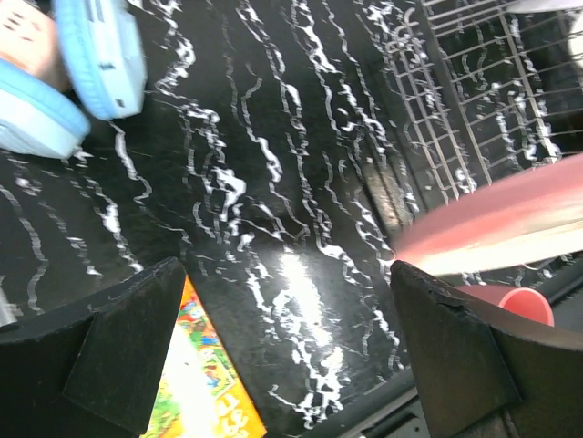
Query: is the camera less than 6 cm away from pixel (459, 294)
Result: Nope.
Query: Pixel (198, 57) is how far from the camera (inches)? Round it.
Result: Approximately 15 in.
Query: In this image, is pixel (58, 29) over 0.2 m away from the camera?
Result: Yep.
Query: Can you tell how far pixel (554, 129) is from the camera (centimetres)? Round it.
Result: Approximately 53 cm.
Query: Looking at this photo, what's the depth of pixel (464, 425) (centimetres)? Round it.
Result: Approximately 9 cm.
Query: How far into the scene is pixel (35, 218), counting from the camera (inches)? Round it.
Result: Approximately 13 in.
